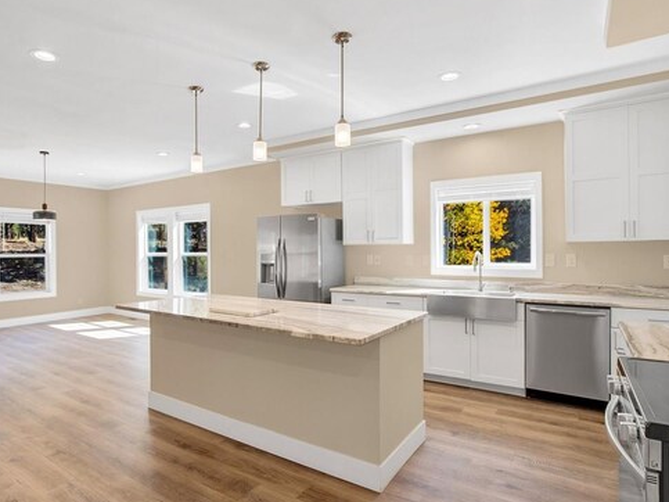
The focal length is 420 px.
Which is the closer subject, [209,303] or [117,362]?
[209,303]

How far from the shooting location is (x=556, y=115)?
3.97 m

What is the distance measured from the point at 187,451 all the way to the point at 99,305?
6.64 meters

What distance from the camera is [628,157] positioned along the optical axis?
11.8 feet

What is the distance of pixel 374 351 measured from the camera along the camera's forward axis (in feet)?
7.71

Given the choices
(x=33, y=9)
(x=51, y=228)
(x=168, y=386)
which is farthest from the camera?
(x=51, y=228)

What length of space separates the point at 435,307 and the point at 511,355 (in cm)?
75

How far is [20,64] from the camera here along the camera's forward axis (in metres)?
2.80

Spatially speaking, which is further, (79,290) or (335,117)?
(79,290)

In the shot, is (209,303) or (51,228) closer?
(209,303)

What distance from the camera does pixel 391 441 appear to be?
8.18 feet

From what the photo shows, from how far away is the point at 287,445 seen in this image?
2.64 m

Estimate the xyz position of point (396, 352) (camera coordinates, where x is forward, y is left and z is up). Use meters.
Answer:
(2.57, -0.37, -0.61)

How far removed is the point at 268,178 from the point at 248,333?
3.56 meters

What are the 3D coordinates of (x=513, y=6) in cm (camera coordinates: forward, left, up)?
(242, -97, 135)

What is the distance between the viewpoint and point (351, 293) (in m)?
4.53

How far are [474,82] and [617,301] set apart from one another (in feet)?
6.80

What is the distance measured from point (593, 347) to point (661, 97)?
1.99 metres

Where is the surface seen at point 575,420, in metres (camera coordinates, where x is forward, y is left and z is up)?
(3.37, -1.82, -1.29)

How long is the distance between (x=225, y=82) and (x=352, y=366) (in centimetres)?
239

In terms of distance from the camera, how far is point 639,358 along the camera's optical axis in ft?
6.32

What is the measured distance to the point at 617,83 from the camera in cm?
336

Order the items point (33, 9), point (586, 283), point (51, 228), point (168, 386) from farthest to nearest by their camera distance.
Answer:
point (51, 228) > point (586, 283) > point (168, 386) > point (33, 9)
